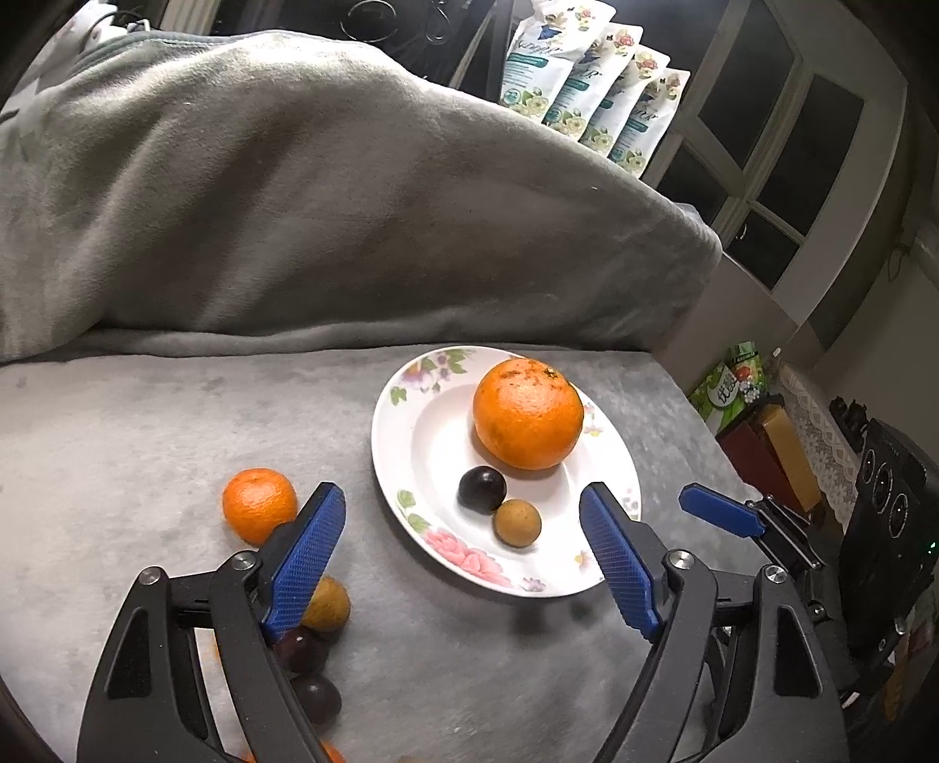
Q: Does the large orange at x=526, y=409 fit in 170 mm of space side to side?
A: Yes.
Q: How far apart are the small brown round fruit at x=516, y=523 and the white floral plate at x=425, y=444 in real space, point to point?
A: 72 mm.
